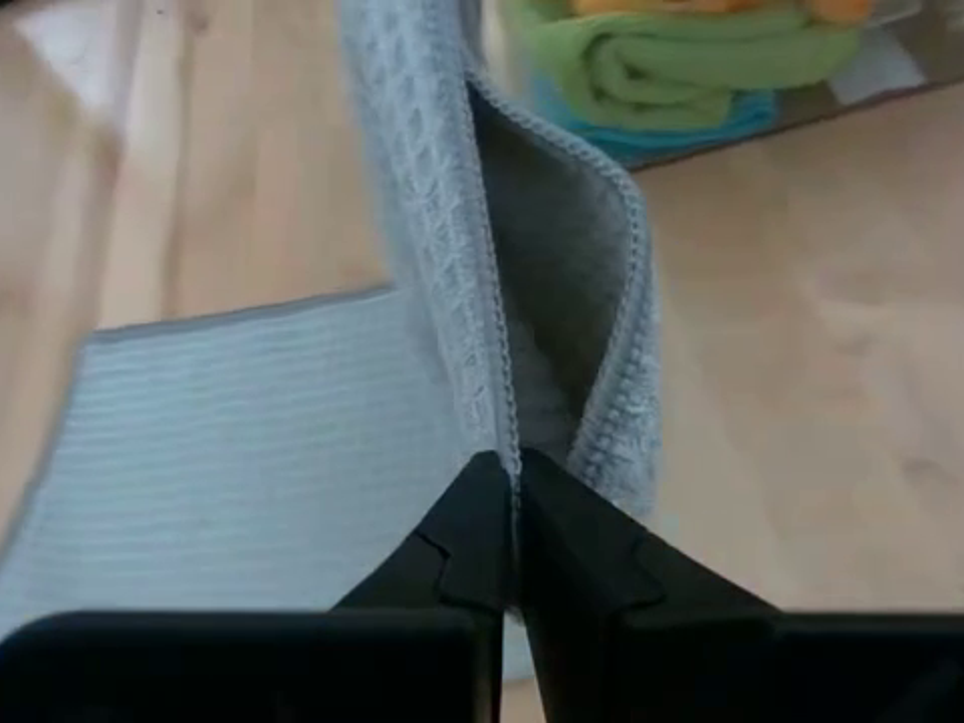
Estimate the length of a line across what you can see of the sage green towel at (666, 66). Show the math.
Physical span ≈ 12.1 cm
Opposite edges: (534, 64), (839, 69)
Apparent span = √((839 − 534)² + (69 − 64)²) = 305 px
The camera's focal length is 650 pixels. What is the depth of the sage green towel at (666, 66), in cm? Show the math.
Distance = focal length × physical span ÷ apparent span = 650 × 12.1 ÷ 305 = 25.8 cm
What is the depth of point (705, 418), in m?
0.241
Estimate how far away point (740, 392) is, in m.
0.242
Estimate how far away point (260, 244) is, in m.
0.346
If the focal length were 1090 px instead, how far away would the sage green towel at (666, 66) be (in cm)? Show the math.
Distance = focal length × physical span ÷ apparent span = 1090 × 12.1 ÷ 305 = 43.2 cm
